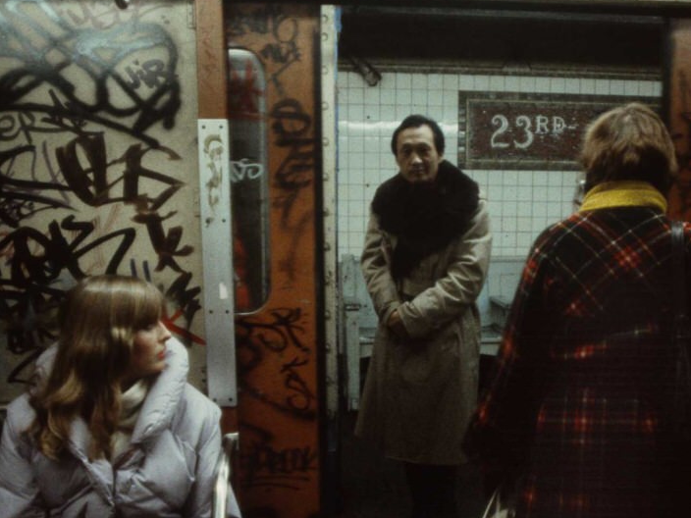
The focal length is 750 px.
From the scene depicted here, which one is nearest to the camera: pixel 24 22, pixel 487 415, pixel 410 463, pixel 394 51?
pixel 487 415

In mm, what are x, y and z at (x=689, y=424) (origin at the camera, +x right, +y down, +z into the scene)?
(938, 450, 1969)

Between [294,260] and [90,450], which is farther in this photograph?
[294,260]

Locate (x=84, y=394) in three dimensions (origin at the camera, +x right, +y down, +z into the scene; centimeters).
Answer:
(-81, 43, 238)

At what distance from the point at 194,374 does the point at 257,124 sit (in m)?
0.98

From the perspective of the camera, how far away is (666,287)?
202 cm

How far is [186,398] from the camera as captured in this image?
8.23ft

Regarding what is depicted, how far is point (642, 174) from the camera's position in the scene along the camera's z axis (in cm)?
215

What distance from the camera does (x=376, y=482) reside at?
5.72m

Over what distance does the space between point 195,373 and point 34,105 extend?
3.67ft

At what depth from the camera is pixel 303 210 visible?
2.90 meters

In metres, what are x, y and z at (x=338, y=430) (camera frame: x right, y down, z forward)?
(-0.04, 1.02, 4.40)

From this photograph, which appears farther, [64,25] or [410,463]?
[410,463]

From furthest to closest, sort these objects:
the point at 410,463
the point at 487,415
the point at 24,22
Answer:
1. the point at 410,463
2. the point at 24,22
3. the point at 487,415

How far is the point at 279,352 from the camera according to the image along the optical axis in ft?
9.55

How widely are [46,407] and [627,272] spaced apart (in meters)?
1.78

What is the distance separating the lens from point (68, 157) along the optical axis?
9.35 feet

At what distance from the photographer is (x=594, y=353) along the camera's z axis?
204cm

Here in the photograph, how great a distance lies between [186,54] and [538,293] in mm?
1584

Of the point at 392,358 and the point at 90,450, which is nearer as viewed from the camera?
the point at 90,450

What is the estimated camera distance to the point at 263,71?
290 cm

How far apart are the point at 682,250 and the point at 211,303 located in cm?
166

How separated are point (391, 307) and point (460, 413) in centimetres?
63
